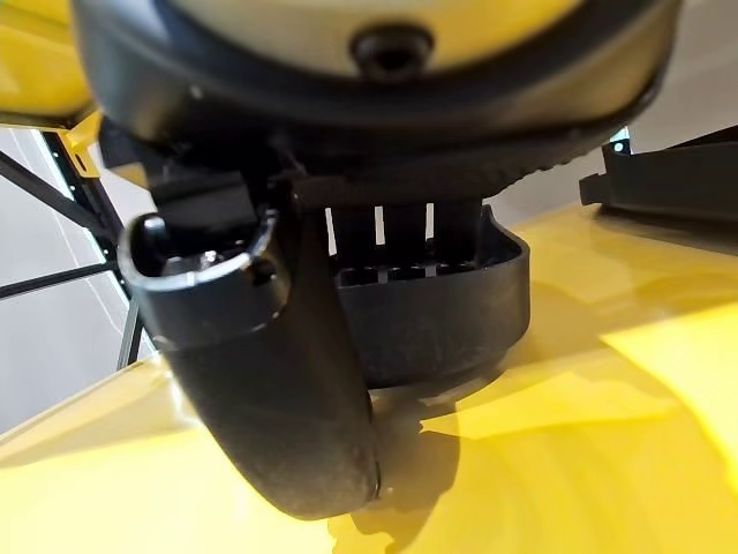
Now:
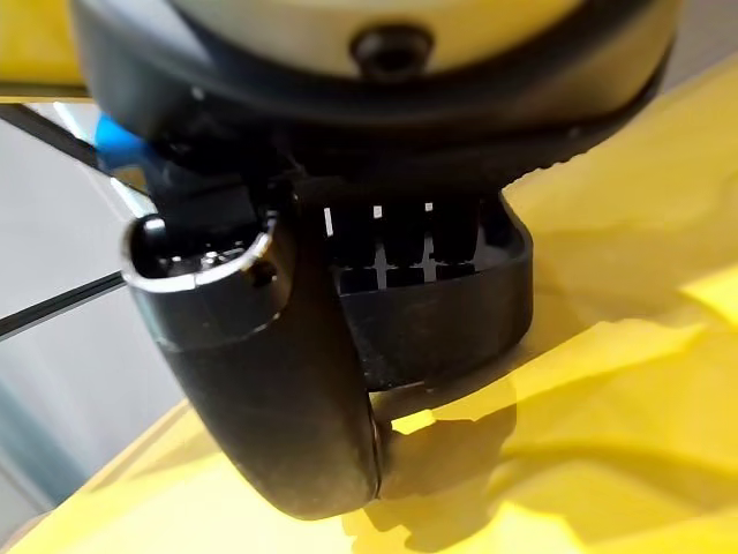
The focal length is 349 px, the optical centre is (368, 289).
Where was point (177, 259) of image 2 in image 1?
on the gripper
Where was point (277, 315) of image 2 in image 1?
on the gripper
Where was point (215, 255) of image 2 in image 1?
on the gripper
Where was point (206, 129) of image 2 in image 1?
on the gripper
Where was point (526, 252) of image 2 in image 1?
on the gripper
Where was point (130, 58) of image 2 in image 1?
on the gripper
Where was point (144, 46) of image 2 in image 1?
on the gripper
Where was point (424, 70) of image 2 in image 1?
on the gripper
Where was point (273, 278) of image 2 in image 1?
on the gripper
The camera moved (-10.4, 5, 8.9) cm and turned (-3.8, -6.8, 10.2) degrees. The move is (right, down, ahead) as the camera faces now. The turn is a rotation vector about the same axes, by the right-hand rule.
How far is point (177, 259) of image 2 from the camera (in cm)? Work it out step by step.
In image 1: it moves with the camera, so can't triangulate
Depth by eye ≈ 5.6 cm
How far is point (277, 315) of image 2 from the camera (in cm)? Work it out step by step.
In image 1: it moves with the camera, so can't triangulate
Depth by eye ≈ 5.5 cm
